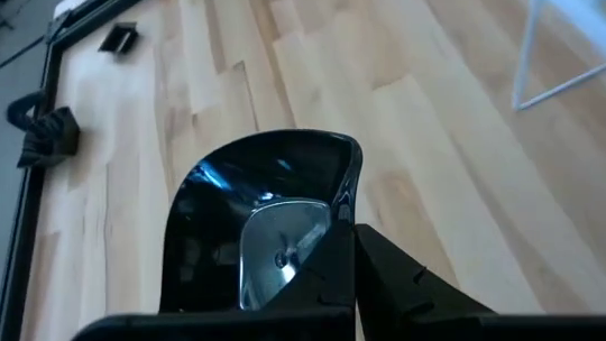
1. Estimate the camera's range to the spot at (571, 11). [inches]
6.2 inches
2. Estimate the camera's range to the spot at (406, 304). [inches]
2.4 inches
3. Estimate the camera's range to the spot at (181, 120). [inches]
18.9 inches
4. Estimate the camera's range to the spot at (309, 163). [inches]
4.8 inches
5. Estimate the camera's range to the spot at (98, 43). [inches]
26.2 inches
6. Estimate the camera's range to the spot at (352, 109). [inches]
14.6 inches
